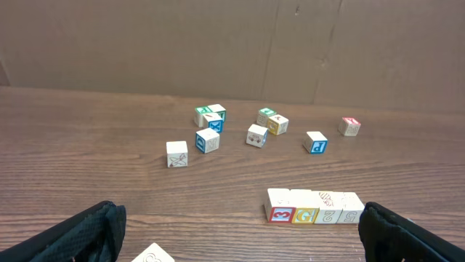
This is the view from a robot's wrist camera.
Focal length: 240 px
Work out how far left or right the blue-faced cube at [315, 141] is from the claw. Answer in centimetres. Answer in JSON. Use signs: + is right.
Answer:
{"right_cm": 15.1}
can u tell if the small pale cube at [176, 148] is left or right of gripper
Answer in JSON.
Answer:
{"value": "left"}
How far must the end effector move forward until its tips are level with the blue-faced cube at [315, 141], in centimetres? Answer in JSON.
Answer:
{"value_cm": 31.0}
